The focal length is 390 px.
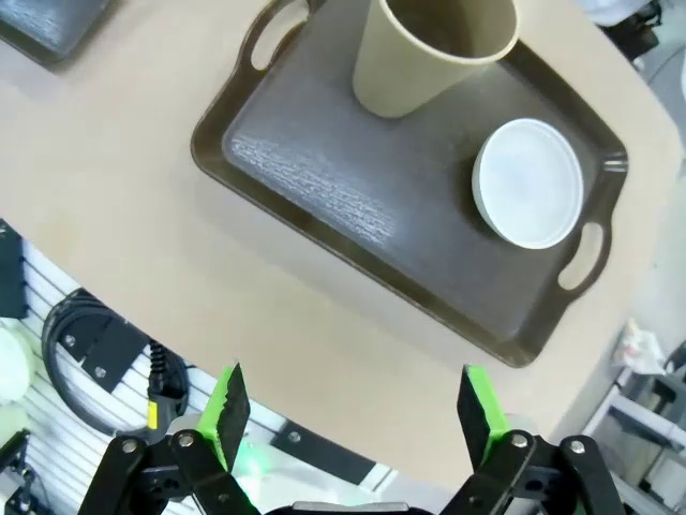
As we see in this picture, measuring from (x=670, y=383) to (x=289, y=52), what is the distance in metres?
2.117

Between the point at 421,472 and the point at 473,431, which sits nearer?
the point at 473,431

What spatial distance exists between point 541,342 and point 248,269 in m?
0.303

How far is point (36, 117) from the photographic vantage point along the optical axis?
0.291 meters

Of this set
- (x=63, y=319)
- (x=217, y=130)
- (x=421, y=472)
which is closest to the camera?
(x=217, y=130)

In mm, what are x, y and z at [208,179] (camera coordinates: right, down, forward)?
(-121, -76, 326)

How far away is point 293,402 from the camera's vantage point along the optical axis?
1.179 feet

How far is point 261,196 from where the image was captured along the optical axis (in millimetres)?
315

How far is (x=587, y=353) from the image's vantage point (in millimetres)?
407

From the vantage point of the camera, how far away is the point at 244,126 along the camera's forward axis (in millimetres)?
322

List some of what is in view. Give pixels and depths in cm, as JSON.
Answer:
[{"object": "whitish bowl", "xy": [527, 181], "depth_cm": 35.4}]

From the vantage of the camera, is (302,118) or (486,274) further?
(486,274)

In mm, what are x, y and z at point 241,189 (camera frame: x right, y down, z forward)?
(-84, -62, 306)

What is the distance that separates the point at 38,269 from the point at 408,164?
20.49 inches

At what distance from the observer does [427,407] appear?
380mm

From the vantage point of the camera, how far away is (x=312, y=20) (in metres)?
0.317

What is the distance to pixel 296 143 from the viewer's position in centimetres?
32.9

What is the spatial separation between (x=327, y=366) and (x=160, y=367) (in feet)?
0.798
